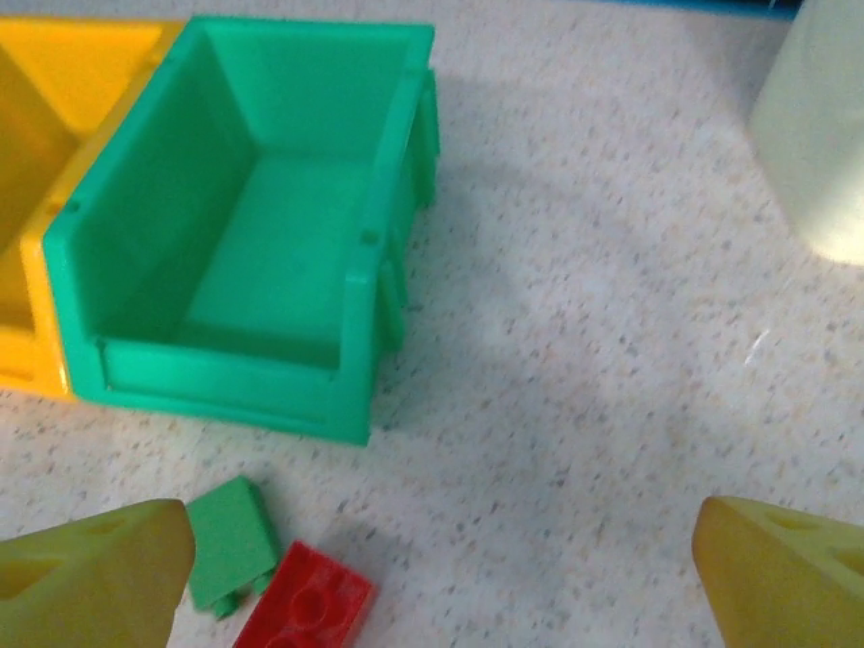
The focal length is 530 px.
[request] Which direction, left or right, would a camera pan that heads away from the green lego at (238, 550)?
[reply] right
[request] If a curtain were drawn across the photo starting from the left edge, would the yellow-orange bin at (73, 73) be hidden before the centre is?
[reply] yes
